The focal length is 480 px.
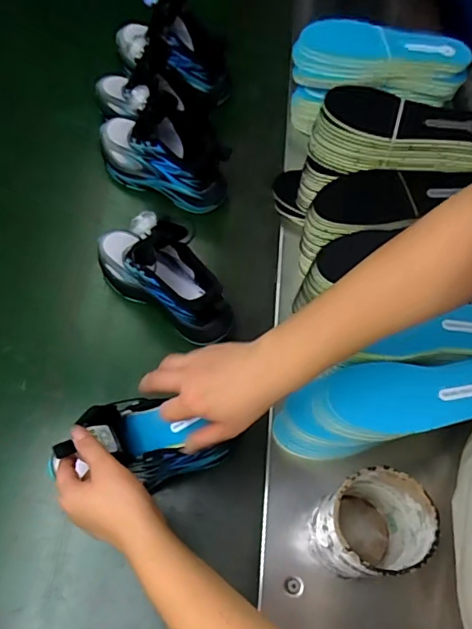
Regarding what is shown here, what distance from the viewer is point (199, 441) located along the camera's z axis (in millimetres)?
406

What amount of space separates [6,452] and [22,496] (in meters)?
0.05

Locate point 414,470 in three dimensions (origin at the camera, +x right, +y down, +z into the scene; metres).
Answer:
(0.207, 0.185, 0.548)

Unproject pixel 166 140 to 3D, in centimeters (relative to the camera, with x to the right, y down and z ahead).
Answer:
(-9.4, -22.1, 68.5)

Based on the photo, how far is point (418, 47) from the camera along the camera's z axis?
656 mm

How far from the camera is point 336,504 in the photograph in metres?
0.37

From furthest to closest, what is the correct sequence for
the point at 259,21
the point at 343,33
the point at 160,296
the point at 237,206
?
the point at 259,21, the point at 237,206, the point at 343,33, the point at 160,296

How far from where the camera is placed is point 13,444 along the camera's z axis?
514 mm

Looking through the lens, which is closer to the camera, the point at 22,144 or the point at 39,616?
the point at 39,616

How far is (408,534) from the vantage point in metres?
0.41

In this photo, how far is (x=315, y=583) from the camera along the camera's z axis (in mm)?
572

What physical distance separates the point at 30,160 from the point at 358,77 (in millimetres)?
441

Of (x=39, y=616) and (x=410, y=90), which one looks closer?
(x=39, y=616)

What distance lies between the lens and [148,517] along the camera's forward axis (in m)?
0.33

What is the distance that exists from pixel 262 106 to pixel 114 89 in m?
0.21

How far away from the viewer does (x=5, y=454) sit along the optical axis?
50.7cm

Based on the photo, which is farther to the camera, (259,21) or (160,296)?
(259,21)

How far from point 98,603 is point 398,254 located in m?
0.41

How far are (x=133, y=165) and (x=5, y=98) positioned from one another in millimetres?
244

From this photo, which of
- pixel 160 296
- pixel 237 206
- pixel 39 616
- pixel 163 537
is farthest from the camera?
pixel 237 206

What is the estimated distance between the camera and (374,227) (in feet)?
1.72

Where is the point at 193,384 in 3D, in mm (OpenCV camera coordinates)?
(-34, 58, 377)

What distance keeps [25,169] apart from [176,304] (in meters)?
0.32
